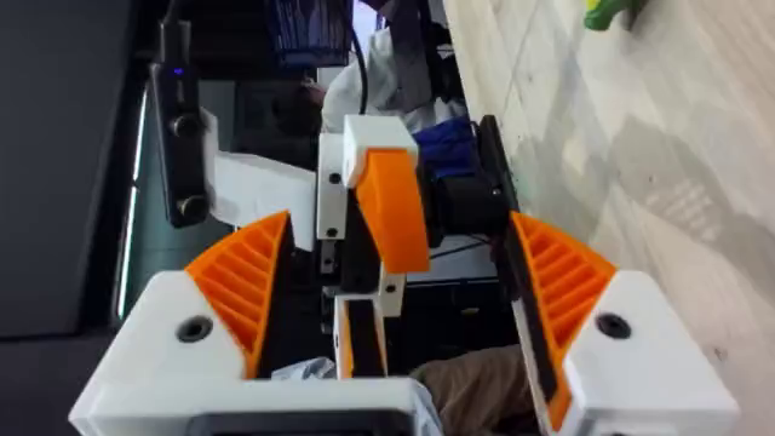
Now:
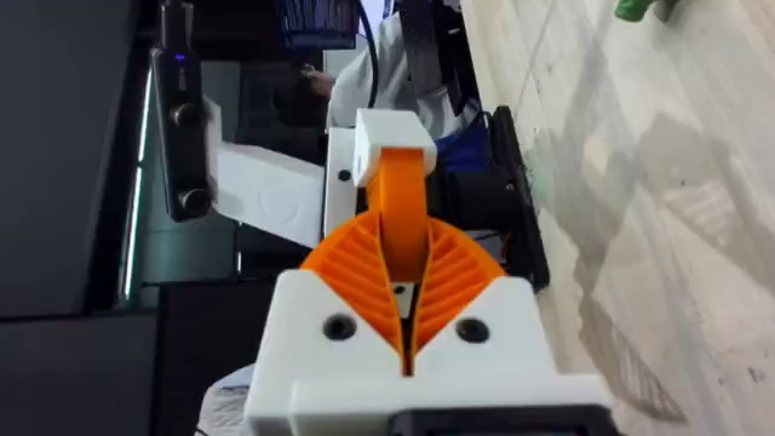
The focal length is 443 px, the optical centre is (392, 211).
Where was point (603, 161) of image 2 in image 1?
[581, 163]
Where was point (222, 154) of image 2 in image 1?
[219, 162]
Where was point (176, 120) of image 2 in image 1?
[174, 130]
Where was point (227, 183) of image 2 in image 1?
[224, 190]
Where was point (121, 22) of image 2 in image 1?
[117, 42]
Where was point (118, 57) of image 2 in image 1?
[113, 77]
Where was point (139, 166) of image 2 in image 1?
[134, 184]
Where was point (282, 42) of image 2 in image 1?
[276, 61]
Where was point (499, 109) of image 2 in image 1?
[485, 118]
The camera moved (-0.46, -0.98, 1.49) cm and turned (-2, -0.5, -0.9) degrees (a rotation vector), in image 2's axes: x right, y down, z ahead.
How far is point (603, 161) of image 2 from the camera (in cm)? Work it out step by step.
Same point in image 1: (581, 163)
Lens distortion: small
Corrected for the turn = (581, 163) rotated by (2, 0.5, 0.9) degrees = (587, 150)
Parallax in x = 587 − 603 = -16 px
Pixels from centre = 587 − 392 = 195 px
Depth = (focal length × move right − pixels from centre × move ahead) / parallax = (443 × (-0.46) − 195 × 1.49) / (-16) = (-203.78 − 290.55) / (-16) = -494.33 / (-16) = 30.9 cm
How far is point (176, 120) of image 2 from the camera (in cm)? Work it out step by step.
Same point in image 1: (174, 130)
Lens distortion: small
Corrected for the turn = (174, 130) rotated by (2, 0.5, 0.9) degrees = (179, 111)
Parallax in y = 111 − 120 = -9 px, too small to triangulate
Estimated depth ≈ 29.9 cm
